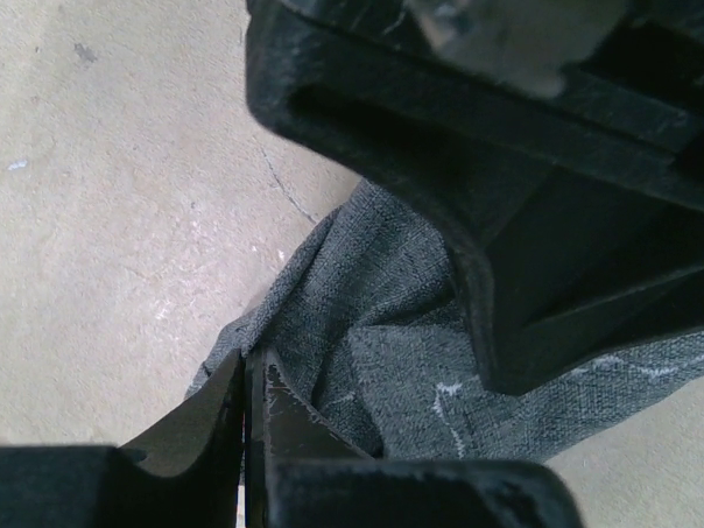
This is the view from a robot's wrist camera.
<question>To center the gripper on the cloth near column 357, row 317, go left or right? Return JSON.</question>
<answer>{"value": "right"}</answer>
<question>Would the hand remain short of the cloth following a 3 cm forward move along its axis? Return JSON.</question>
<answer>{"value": false}</answer>
